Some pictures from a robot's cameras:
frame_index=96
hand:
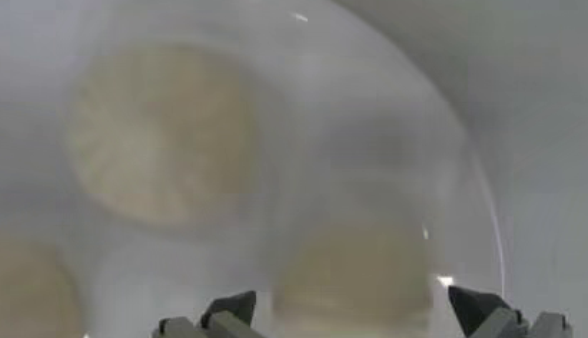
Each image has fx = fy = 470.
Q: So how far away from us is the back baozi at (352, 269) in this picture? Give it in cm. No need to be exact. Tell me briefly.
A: 25 centimeters.
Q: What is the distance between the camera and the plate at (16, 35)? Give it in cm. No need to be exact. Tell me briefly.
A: 21 centimeters, roughly.
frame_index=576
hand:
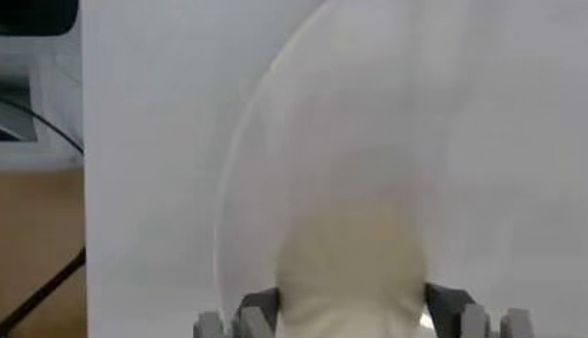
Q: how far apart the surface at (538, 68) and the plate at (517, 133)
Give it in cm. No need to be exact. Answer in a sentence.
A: I'd say 4 centimeters.
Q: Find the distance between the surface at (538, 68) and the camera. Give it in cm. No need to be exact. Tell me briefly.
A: 24 centimeters from the camera.
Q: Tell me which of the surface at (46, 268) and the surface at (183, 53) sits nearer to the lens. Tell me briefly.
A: the surface at (183, 53)
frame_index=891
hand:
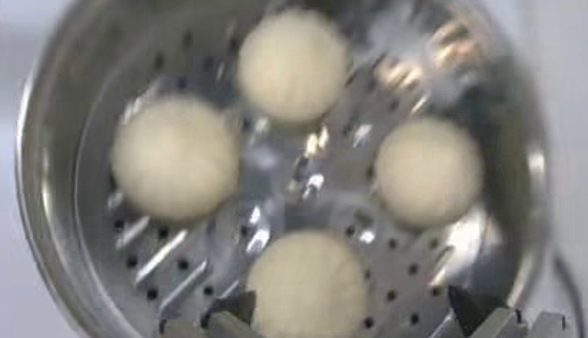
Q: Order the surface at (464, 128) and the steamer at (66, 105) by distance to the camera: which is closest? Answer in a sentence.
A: That would be the steamer at (66, 105).
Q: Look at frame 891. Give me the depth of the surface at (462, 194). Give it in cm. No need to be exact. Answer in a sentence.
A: The depth is 29 centimeters.
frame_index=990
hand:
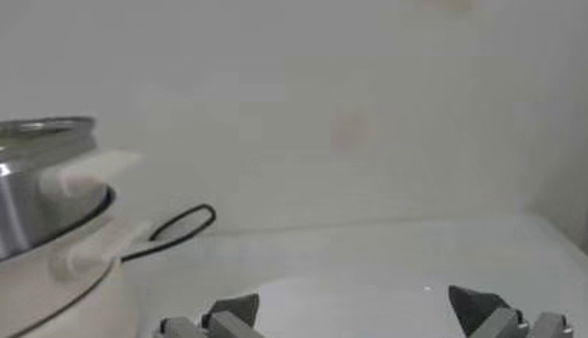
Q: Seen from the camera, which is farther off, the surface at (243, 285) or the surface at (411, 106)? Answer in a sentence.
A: The surface at (411, 106) is further.
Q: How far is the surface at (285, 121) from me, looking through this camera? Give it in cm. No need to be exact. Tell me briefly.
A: 69 centimeters.
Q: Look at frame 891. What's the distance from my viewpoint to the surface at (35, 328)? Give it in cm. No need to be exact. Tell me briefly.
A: Roughly 41 centimeters from the viewpoint.
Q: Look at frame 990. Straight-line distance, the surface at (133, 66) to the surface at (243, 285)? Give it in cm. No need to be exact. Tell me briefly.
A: Somewhere around 35 centimeters.
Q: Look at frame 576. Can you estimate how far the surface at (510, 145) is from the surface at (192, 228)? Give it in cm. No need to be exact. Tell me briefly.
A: roughly 18 centimeters
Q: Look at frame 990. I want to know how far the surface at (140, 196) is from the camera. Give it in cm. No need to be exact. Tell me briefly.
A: Roughly 74 centimeters.
